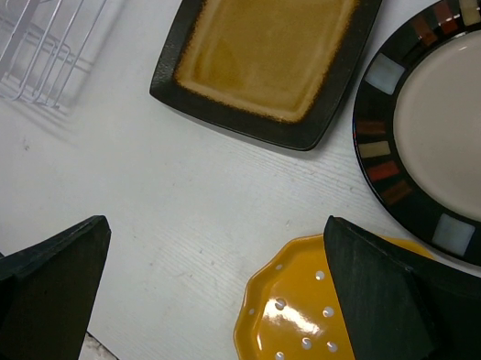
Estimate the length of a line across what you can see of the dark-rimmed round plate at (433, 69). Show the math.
Physical size ≈ 19.4 cm
Opposite edges: (431, 5), (431, 245)
Size in pixels = 245 - 5 = 240 px
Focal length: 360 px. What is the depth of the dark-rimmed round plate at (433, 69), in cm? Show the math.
Distance from the camera = focal length · physical size / size in pixels = 360 · 19.4 / 240 = 29.1 cm
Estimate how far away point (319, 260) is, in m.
0.314
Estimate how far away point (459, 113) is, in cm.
28.9
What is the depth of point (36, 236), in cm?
45.3
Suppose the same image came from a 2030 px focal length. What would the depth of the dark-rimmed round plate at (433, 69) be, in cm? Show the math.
Distance from the camera = focal length · physical size / size in pixels = 2030 · 19.4 / 240 = 164.1 cm
